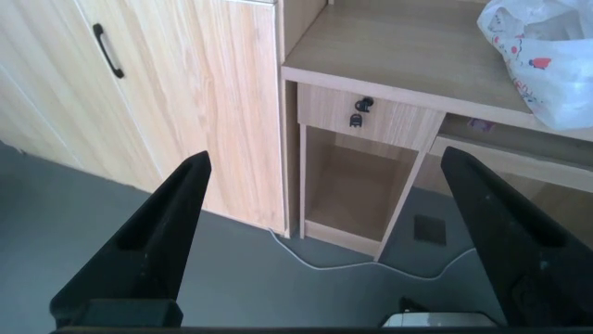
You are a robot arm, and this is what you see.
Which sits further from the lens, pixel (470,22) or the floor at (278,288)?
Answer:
Measured from the camera, the farther of the floor at (278,288) and pixel (470,22) is the floor at (278,288).
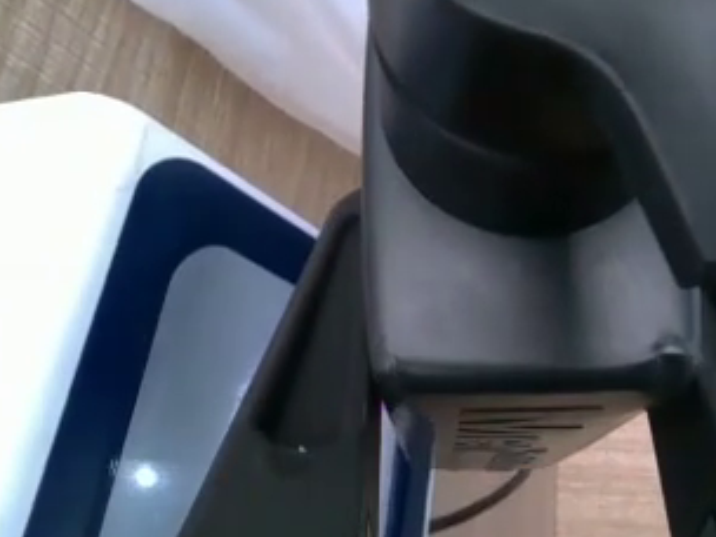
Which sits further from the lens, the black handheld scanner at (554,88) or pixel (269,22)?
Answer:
Measured from the camera, the farther of pixel (269,22) and the black handheld scanner at (554,88) is pixel (269,22).
